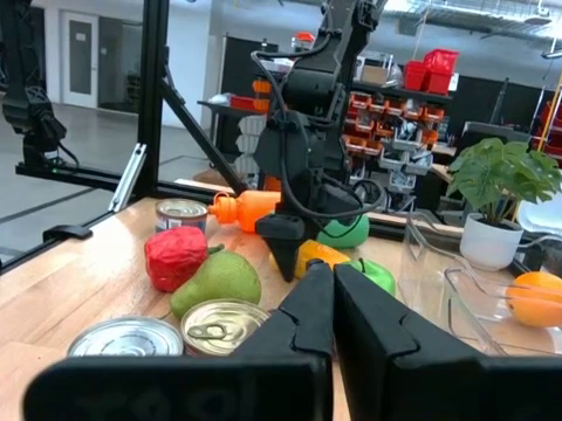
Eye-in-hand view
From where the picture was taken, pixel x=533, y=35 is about 13.3 feet away.
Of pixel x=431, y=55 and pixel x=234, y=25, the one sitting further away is pixel x=234, y=25.
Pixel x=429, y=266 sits 1.5 feet from the camera.
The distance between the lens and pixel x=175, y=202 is 2.1 feet.
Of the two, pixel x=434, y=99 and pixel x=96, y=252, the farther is pixel x=434, y=99.
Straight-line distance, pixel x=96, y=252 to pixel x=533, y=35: 16.6 feet.
